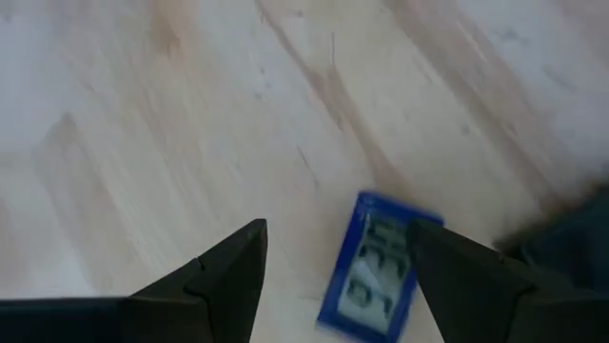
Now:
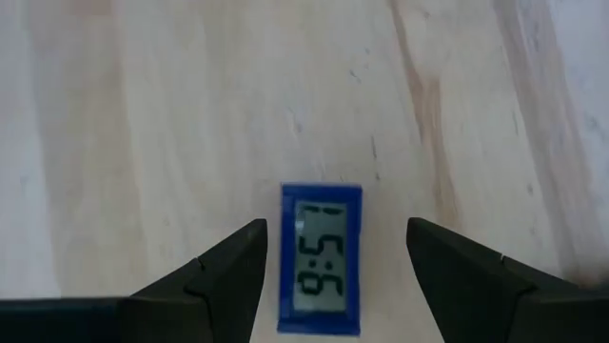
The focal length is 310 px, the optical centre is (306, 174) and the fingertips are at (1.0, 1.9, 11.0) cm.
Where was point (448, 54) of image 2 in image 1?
[333, 36]
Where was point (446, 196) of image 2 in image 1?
[385, 172]
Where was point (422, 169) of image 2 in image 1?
[353, 156]
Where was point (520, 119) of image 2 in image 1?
[427, 66]
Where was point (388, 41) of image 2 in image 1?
[277, 53]
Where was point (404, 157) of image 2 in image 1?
[333, 153]
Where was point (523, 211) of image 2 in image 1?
[467, 152]
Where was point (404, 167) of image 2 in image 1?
[336, 161]
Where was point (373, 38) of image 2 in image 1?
[263, 57]
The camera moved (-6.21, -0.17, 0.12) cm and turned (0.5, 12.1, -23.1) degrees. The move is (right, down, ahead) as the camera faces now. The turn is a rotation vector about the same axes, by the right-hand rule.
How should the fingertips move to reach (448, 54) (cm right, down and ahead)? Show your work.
Same point in image 1: (333, 36)
Lens distortion: small
Without the rotation = (333, 36) rotated by (-0.5, -12.1, 23.1) degrees = (320, 49)
Parallax in x = 320 − 448 = -128 px
Pixels from centre = 320 − 306 = 14 px
Depth = (focal length × move right − pixels from centre × move ahead) ÷ parallax = (310 × (-6.21) − 14 × 0.12) ÷ (-128) = (-1925.1 − 1.68) ÷ (-128) = -1926.78 ÷ (-128) = 15.1 cm
Right of the camera = (x − centre x) × depth ÷ focal length = (448 − 306) × 15.1 ÷ 310 = 6.9 cm
Down from the camera = (y − centre y) × depth ÷ focal length = (54 − 174) × 15.1 ÷ 310 = -5.8 cm
Offset = (right, down, depth) − fingertips = (6.9, -5.8, 15.1) − (1.0, 1.9, 11.0) = (5.9, -7.7, 4.1) cm
If I closed now, would that point be between the fingertips? no
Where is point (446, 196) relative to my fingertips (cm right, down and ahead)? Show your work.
Same point in image 1: (385, 172)
Lens distortion: small
Without the rotation = (385, 172) rotated by (-0.5, -12.1, 23.1) degrees = (314, 192)
Parallax in x = 314 − 446 = -132 px
Pixels from centre = 314 − 306 = 8 px
Depth = (focal length × move right − pixels from centre × move ahead) ÷ parallax = (310 × (-6.21) − 8 × 0.12) ÷ (-132) = (-1925.1 − 0.96) ÷ (-132) = -1926.06 ÷ (-132) = 14.6 cm
Right of the camera = (x − centre x) × depth ÷ focal length = (446 − 306) × 14.6 ÷ 310 = 6.6 cm
Down from the camera = (y − centre y) × depth ÷ focal length = (196 − 174) × 14.6 ÷ 310 = 1.0 cm
Offset = (right, down, depth) − fingertips = (6.6, 1.0, 14.6) − (1.0, 1.9, 11.0) = (5.6, -0.9, 3.6) cm
If I closed now, would that point be between the fingertips? no
